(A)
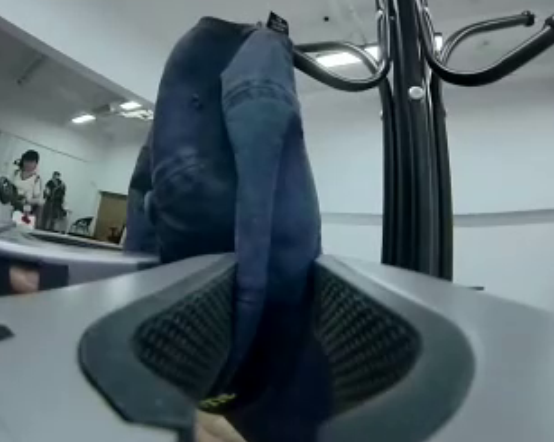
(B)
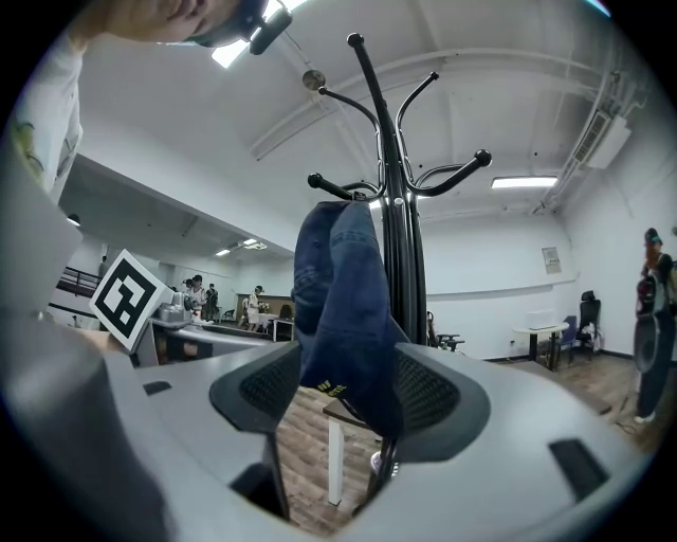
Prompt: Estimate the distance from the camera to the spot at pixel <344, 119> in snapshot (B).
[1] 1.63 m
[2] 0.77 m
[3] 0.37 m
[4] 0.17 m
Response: [1] 1.63 m

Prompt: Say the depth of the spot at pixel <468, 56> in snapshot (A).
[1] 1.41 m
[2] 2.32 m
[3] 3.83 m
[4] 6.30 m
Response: [2] 2.32 m

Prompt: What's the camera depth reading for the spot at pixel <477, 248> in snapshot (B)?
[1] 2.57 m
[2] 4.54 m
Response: [1] 2.57 m

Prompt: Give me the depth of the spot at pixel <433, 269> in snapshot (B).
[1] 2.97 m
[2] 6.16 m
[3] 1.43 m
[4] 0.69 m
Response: [1] 2.97 m

